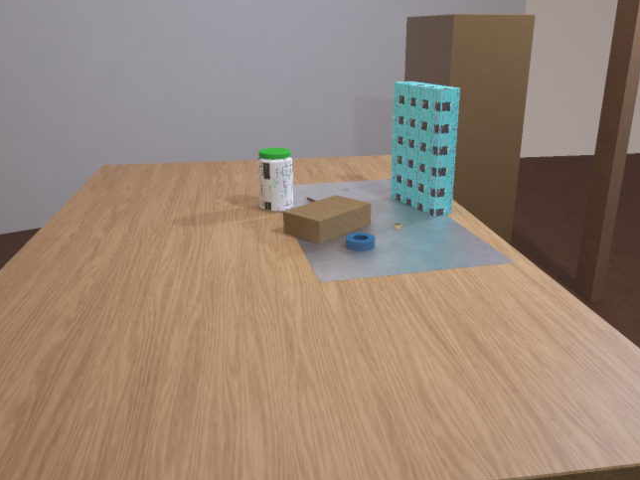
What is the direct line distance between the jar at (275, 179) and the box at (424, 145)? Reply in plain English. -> Between the jar at (275, 179) and the box at (424, 145), the distance is 0.37m.
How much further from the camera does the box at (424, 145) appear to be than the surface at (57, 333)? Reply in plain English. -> Compared with the surface at (57, 333), the box at (424, 145) is farther from the lens by 0.51m.
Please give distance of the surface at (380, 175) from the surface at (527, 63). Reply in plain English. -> Between the surface at (380, 175) and the surface at (527, 63), the distance is 1.11m.
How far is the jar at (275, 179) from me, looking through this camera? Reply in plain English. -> Looking through the camera, the jar at (275, 179) is about 1.42m away.
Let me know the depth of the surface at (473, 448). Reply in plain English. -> The surface at (473, 448) sits 0.64m from the camera.
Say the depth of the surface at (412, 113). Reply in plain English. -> The distance from the camera to the surface at (412, 113) is 1.43m.
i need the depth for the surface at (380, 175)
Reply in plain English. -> Looking through the camera, the surface at (380, 175) is about 1.81m away.
